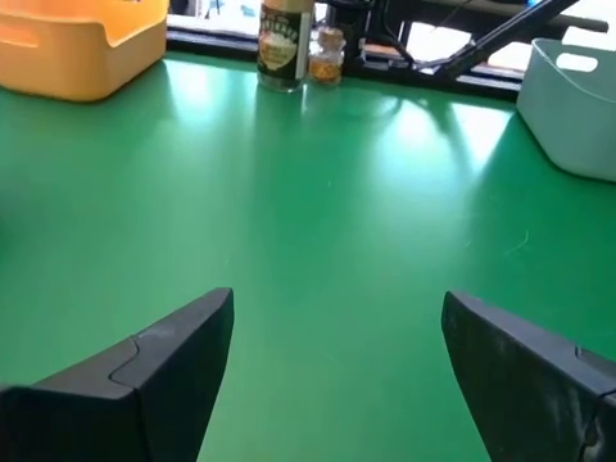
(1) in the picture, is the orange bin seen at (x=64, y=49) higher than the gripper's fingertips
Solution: yes
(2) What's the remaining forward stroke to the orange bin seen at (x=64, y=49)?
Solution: 30.3 cm
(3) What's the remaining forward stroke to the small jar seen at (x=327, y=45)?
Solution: 43.4 cm
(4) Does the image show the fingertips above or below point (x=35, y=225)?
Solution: below
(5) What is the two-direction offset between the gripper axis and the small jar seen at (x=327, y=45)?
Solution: right by 1.9 cm and up by 10.0 cm
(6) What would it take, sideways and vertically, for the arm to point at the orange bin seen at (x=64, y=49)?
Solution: left by 22.2 cm and up by 8.7 cm
